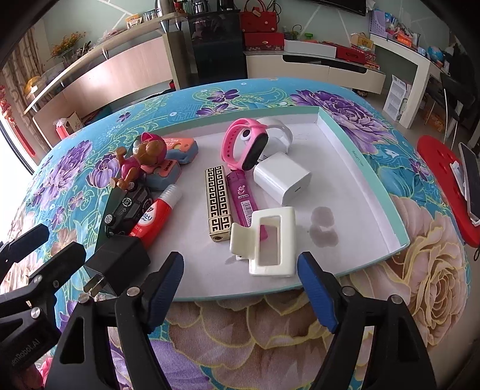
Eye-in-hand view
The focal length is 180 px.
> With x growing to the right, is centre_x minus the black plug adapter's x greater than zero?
Yes.
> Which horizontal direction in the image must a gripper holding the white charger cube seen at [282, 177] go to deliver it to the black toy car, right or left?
Left.
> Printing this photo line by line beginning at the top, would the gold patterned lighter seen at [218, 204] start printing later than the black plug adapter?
No.
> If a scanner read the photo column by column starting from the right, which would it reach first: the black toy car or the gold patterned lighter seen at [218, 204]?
The gold patterned lighter.
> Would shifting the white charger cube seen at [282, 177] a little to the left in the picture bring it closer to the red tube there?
Yes.
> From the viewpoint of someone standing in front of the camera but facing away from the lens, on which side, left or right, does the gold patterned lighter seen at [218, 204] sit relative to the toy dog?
Right.
